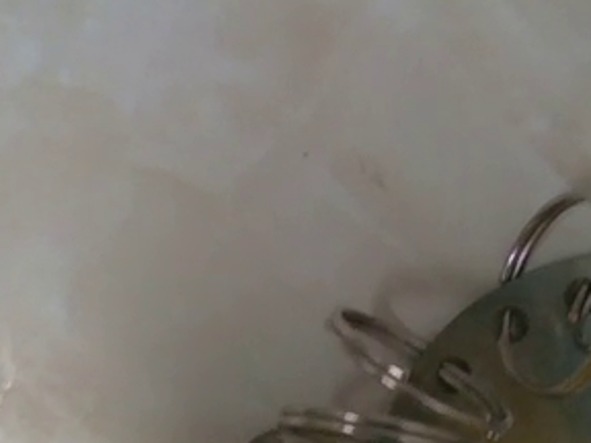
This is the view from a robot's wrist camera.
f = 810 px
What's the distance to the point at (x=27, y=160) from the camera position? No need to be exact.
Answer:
The depth is 10cm.
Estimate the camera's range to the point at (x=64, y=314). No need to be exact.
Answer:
Approximately 10cm.
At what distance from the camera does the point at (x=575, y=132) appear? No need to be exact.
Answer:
I'd say 10cm.
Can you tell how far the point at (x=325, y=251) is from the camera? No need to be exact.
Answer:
I'd say 10cm.
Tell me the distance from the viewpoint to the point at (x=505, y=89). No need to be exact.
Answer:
10cm from the camera.
